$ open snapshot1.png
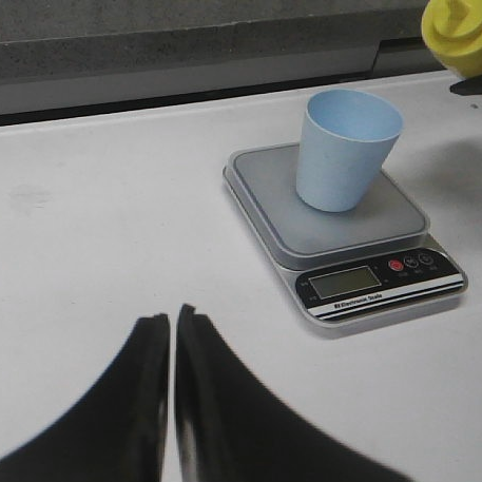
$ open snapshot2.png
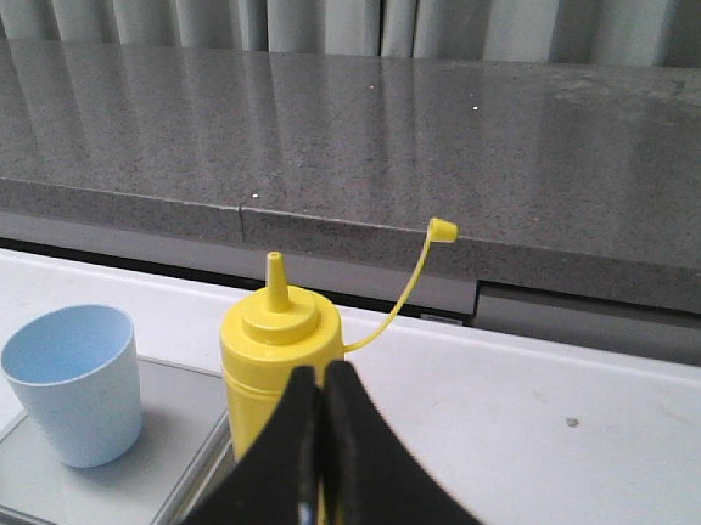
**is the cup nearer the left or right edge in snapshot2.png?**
left

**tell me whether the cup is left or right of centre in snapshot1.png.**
right

